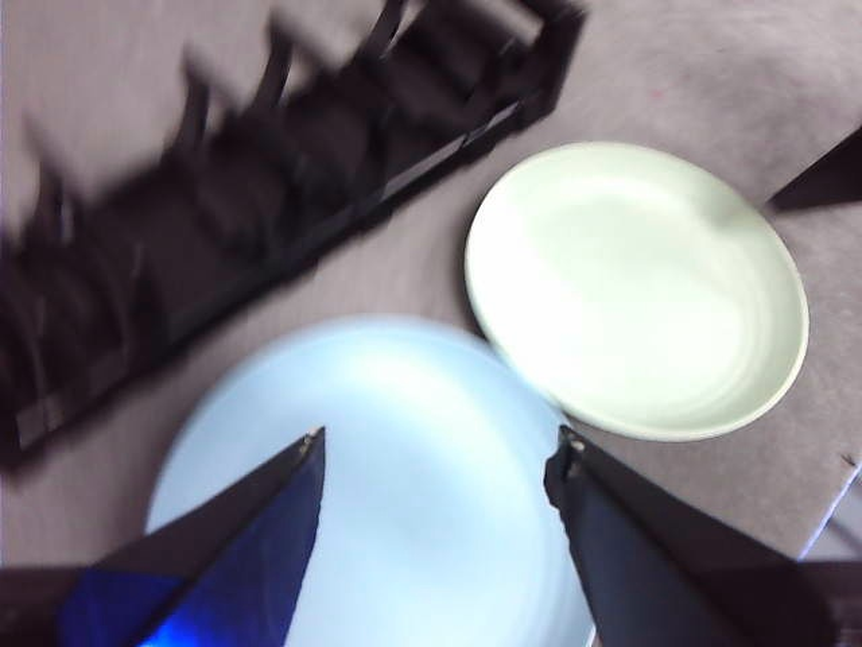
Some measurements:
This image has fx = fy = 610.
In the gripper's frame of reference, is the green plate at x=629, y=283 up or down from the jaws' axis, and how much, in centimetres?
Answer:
Move the gripper 3.7cm down.
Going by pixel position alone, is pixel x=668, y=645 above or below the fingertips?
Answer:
In the image, pixel x=668, y=645 is below the fingertips.
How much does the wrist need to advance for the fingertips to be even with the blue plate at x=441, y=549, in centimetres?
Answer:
Around 12.1cm to go.
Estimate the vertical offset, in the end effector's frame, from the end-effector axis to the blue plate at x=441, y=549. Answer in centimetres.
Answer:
Move 13.0cm down.
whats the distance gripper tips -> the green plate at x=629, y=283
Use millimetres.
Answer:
That's about 277mm.
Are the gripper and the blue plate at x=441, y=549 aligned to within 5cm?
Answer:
No.
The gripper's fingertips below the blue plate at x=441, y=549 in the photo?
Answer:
No.
